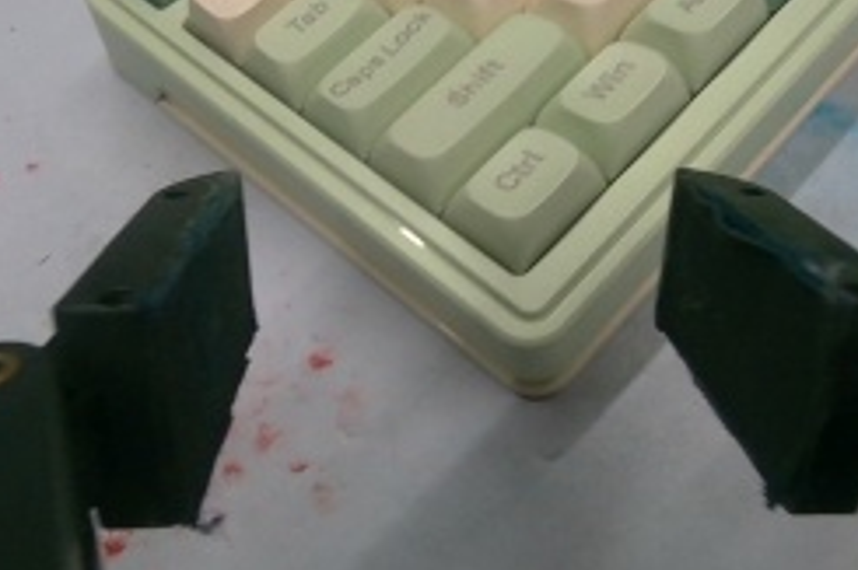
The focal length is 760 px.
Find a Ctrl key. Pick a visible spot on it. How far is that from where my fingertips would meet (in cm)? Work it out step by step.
Where the fingertips would meet: at (451, 244), depth ≈ 10.8 cm
Ctrl key: at (534, 190), depth ≈ 12.2 cm
Forward = object depth - fingertip depth = 12.2 - 10.8 = 1.4 cm
Right of the fingertips ≈ 1.4 cm
Down from the fingertips ≈ -0.9 cm
Straight-line distance = √(forward² + right² + down²) = √(1.4² + 1.4² + (-0.9)²) = 2.2 cm
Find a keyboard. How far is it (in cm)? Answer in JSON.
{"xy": [457, 40], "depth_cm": 14.2}
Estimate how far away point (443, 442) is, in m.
0.136
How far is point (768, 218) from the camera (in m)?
0.087
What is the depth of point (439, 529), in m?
0.128
